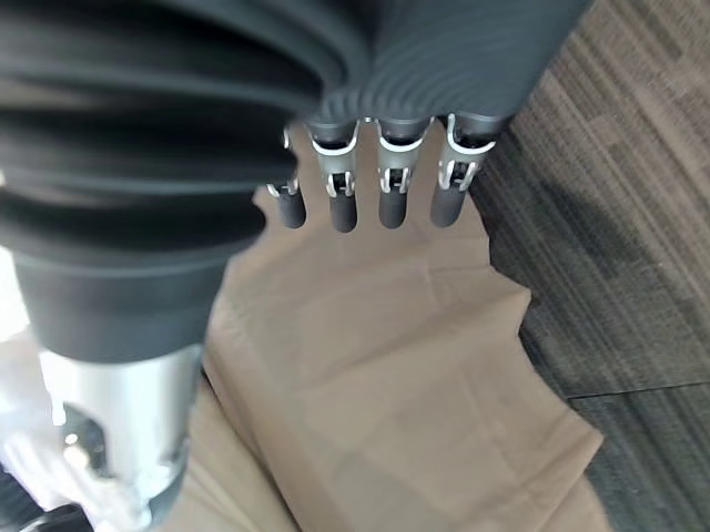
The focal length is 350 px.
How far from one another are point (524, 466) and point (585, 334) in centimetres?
33.2

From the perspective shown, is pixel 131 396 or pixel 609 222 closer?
pixel 131 396

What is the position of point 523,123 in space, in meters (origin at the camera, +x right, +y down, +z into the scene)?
(0.319, -0.276, 0.608)

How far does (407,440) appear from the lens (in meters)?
0.380

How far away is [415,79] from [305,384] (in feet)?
1.128

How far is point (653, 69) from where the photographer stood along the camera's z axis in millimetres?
490

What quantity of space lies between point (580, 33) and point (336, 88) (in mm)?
686

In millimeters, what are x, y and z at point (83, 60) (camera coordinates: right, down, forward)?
(-30, -26, 41)

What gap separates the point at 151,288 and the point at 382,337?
0.372 m

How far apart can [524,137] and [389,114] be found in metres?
0.651

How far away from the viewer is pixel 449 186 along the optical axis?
142 mm

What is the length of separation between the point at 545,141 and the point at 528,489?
1.731 feet

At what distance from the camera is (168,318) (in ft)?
0.208

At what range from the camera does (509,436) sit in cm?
41.8

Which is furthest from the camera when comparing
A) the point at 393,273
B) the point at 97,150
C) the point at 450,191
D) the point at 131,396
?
the point at 393,273

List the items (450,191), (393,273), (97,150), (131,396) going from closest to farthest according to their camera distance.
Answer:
1. (97,150)
2. (131,396)
3. (450,191)
4. (393,273)

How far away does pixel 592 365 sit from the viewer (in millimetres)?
623

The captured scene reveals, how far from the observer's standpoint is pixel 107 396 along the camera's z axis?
0.066m

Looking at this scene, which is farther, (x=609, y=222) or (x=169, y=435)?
(x=609, y=222)

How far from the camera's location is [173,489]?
9.0 centimetres

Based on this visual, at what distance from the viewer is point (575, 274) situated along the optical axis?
0.608 meters

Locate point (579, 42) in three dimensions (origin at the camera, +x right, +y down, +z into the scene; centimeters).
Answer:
(37.0, -36.9, 53.5)

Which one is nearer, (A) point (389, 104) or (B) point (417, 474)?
(A) point (389, 104)
